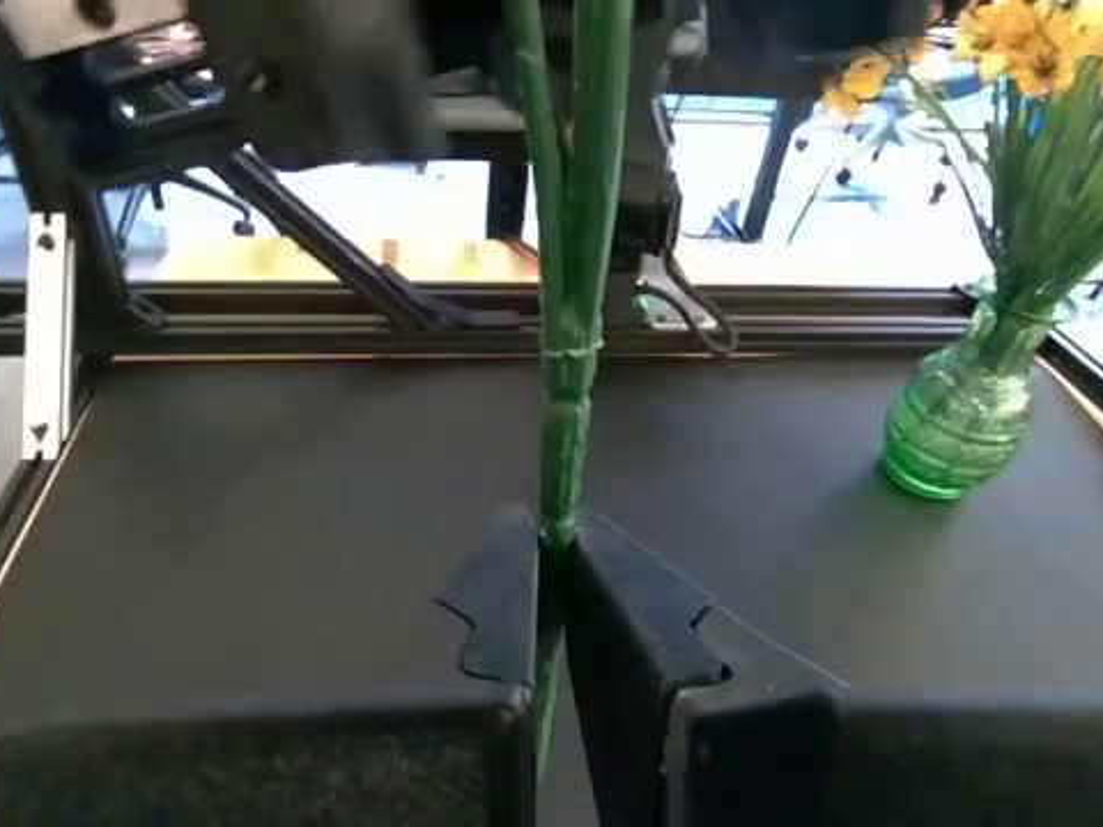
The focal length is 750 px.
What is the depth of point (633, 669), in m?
0.070
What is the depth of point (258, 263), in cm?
65.0
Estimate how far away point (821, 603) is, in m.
0.403
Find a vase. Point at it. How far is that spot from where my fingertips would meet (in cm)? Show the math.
Where the fingertips would meet: at (570, 540), depth ≈ 10.9 cm
Vase: at (959, 410), depth ≈ 43.4 cm
Ahead = object depth - fingertip depth = 43.4 - 10.9 = 32.5 cm
Right of the fingertips ≈ 25.9 cm
Down from the fingertips ≈ -2.1 cm
Straight-line distance = √(ahead² + right² + down²) = √(32.5² + 25.9² + (-2.1)²) = 41.6 cm
